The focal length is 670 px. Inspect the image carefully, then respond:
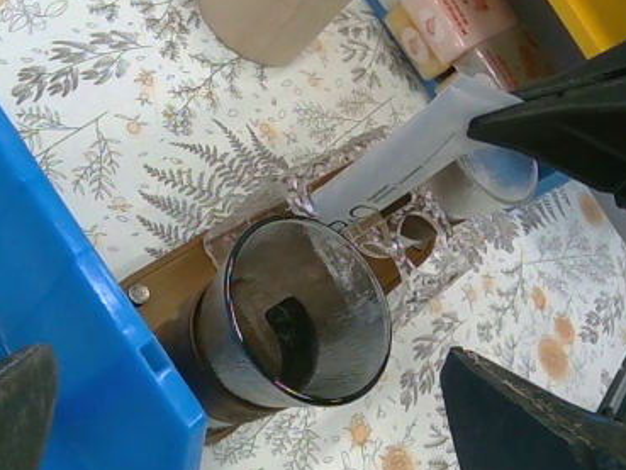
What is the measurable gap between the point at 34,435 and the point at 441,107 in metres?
0.24

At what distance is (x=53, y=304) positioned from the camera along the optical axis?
267mm

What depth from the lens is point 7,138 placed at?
0.811 feet

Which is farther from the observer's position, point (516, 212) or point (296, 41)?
point (516, 212)

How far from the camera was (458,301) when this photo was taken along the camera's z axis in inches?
21.58

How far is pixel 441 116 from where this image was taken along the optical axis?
319 millimetres

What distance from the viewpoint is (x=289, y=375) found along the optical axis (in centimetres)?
32.1

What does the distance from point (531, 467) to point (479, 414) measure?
0.02 metres

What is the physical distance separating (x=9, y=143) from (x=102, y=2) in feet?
0.78

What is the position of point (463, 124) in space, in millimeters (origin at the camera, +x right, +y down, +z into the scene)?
(70, -51, 320)

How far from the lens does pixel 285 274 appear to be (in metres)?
0.31

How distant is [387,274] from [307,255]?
3.07 inches

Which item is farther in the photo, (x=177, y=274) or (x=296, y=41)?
(x=296, y=41)

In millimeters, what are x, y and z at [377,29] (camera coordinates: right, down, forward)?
(58, -188, 632)

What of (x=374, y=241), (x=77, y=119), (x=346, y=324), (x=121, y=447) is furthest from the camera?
(x=77, y=119)

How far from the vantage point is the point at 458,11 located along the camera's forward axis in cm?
59.1

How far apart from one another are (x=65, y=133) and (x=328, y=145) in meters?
0.21

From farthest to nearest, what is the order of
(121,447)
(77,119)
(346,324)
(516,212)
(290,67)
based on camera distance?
(516,212), (290,67), (77,119), (346,324), (121,447)

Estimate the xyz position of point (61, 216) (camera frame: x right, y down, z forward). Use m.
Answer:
(-0.096, -0.007, 0.247)

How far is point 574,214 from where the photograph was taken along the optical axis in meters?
0.72

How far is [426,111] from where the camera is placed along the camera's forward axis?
0.32 meters

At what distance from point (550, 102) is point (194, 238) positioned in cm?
20.1

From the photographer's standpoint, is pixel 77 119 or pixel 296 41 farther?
pixel 296 41
